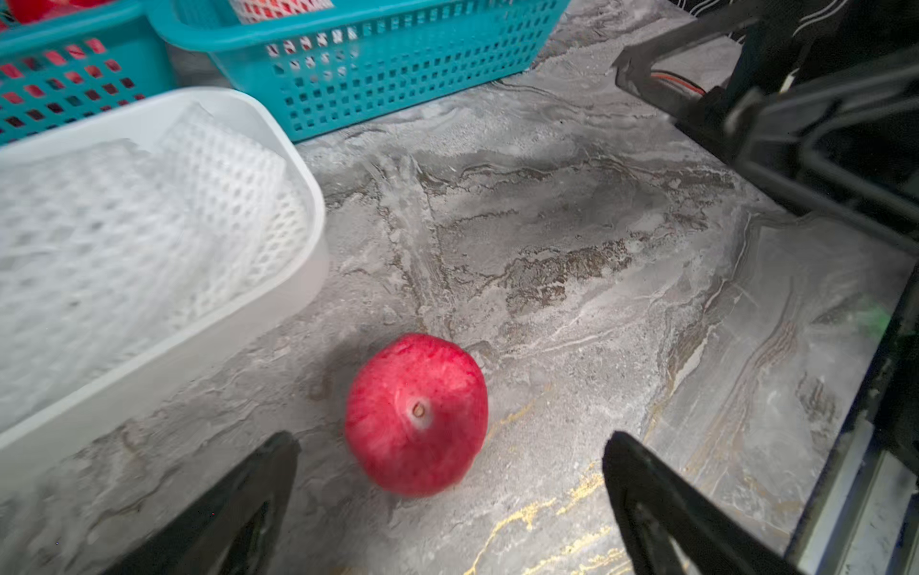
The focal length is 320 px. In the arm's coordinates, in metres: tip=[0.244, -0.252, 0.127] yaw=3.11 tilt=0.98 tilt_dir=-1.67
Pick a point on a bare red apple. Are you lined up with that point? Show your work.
Bare red apple: pixel (417, 413)
Where the gripper would land if it went straight down: (441, 457)
Offset right in the image: about -0.011 m
Offset up in the image: about 0.016 m
Image right, in the arm's axes = (cos(yaw), sin(yaw)) = (cos(3.11), sin(3.11)) = (-1.000, 0.032)
Image up, in the arm's axes = (-sin(yaw), cos(yaw)) = (-0.032, -1.000)
Move = offset right * image right + offset up * image up = -0.011 * (-1.000, 0.032) + 0.016 * (-0.032, -1.000) = (0.010, -0.016) m
Goal = tip + move = (0.244, -0.252) + (0.010, -0.016) = (0.254, -0.268) m
Length of the move = sqrt(0.010^2 + (-0.016)^2) = 0.019 m
Lined up (within 0.02 m)? 0.019 < 0.02, so yes
